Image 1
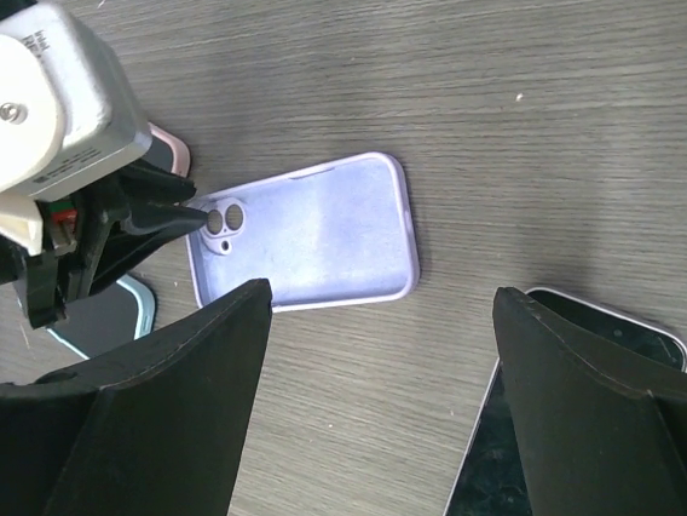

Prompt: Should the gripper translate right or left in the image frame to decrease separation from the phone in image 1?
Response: Right

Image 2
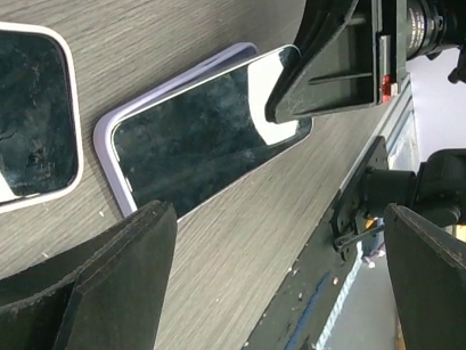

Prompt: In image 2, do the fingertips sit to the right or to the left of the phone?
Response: Right

